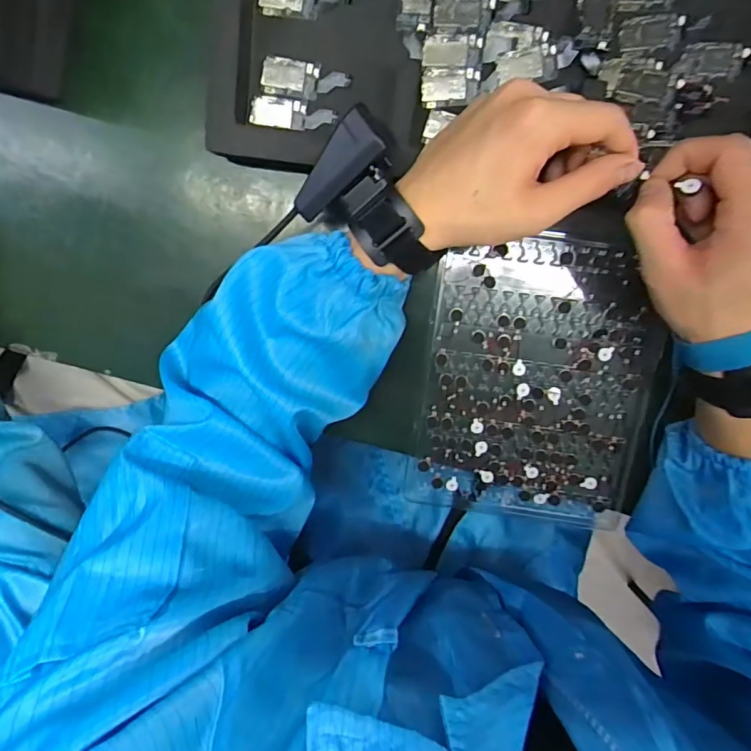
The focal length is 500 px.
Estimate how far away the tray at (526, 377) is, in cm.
37.9
